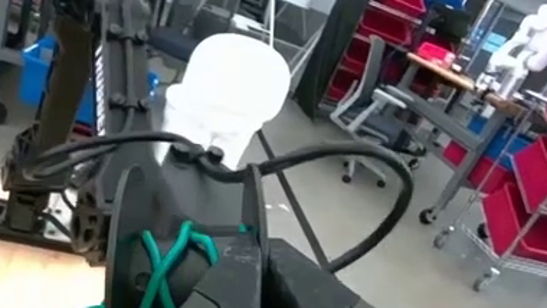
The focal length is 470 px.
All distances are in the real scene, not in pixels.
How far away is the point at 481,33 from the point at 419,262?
105.13 inches

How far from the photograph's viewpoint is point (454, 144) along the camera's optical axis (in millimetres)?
3615

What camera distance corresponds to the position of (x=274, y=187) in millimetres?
3020

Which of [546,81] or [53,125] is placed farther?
[546,81]

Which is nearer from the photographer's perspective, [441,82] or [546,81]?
[546,81]

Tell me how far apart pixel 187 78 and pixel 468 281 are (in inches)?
84.23

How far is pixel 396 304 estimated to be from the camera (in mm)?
2363

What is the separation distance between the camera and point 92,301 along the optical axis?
589 mm

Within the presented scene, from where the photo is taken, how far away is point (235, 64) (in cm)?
180.7

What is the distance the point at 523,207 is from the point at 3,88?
3101mm

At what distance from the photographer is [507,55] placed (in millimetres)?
3155

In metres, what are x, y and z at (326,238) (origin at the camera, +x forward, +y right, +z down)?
(2.676, 0.289, 0.481)

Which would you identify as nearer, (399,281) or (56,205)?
(56,205)

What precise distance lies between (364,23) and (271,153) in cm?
179.3

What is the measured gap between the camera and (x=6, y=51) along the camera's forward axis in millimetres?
2191

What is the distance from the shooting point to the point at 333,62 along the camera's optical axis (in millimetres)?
4580

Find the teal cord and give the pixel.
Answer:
(159,271)

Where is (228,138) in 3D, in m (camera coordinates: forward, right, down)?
(2.028, -0.204, -0.064)
